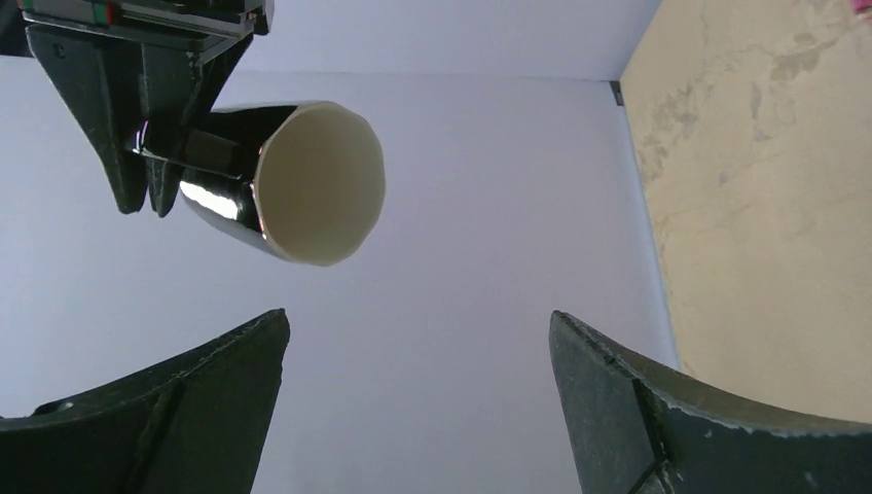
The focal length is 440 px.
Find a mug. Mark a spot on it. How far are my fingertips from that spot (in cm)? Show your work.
Where the fingertips would meet: pixel (418, 323), depth ≈ 14.8 cm
Mug: pixel (283, 179), depth ≈ 19.7 cm
Ahead = object depth − fingertip depth = 19.7 − 14.8 = 4.9 cm
Right of the fingertips ≈ -6.4 cm
Down from the fingertips ≈ -5.6 cm
Total distance = √(ahead² + right² + down²) = √(4.9² + (-6.4)² + (-5.6)²) = 9.8 cm
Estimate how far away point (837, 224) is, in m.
0.389
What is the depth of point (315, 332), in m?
0.646
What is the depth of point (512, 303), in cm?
68.6
